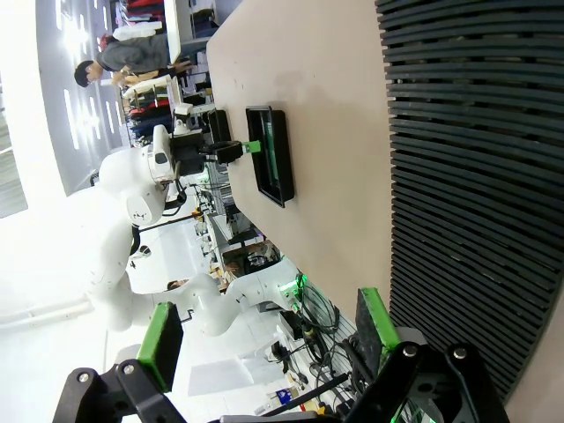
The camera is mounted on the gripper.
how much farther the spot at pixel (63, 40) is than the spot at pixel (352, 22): 3209 millimeters.
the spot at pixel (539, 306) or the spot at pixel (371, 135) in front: The spot at pixel (539, 306).
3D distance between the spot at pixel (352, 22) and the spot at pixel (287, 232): 473 millimeters.
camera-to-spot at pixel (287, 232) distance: 701 millimeters.
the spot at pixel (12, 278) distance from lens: 3211 millimeters.
